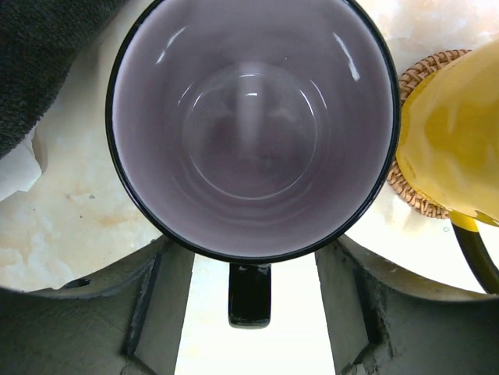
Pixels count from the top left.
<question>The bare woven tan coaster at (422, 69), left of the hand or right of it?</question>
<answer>Right</answer>
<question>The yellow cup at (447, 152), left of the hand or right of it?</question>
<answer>Right</answer>
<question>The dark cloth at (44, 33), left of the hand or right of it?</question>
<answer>Left</answer>
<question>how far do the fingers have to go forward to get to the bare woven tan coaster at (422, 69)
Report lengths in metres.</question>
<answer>0.085 m</answer>
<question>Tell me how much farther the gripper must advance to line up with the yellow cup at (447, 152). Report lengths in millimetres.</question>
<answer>10 mm</answer>
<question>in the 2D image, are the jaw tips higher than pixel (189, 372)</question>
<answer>Yes</answer>
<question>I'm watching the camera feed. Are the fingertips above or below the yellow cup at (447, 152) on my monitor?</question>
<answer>Below</answer>
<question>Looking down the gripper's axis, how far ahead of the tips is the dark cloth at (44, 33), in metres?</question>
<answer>0.035 m</answer>
